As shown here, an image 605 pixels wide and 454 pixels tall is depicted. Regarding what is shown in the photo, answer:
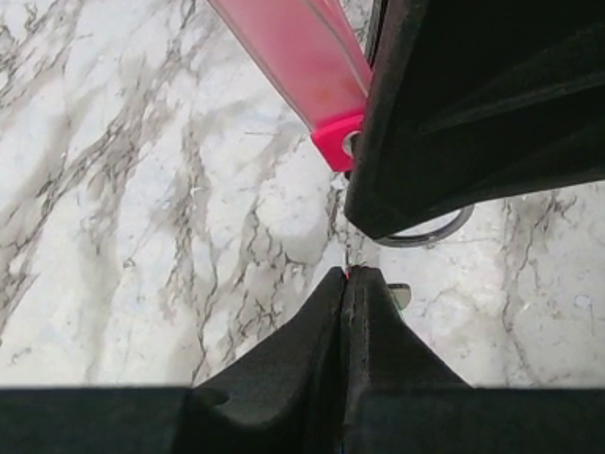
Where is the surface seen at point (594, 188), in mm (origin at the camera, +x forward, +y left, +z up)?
(311, -155, 20)

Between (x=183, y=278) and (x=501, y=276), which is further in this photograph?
(x=183, y=278)

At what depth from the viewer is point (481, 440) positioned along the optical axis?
31 millimetres

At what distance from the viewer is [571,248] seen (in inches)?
11.94

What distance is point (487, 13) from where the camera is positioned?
9.4cm

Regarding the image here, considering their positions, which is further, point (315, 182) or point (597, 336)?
point (315, 182)

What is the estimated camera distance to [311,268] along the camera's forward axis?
34.4 centimetres

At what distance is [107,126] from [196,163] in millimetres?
78

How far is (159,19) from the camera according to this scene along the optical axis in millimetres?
460

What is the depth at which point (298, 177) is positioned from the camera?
370mm

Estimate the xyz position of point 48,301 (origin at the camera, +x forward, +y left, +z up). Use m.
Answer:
(0.390, 0.150, -0.044)

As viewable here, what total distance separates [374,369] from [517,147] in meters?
0.058

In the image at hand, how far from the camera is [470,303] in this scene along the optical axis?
0.309 m

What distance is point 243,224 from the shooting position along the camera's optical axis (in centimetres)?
36.9

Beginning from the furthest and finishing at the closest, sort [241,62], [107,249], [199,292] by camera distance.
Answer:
[241,62] → [107,249] → [199,292]

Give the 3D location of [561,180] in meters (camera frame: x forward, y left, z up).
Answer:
(0.115, -0.050, 0.009)

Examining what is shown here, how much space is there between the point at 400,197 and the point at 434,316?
193 millimetres

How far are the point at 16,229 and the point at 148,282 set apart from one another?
0.109m

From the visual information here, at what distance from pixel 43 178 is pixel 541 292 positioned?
0.325 metres

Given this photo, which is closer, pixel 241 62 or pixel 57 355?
pixel 57 355

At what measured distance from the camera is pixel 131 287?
376 millimetres

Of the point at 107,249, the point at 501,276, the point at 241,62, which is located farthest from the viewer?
the point at 241,62

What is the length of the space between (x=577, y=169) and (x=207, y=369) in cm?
26.5
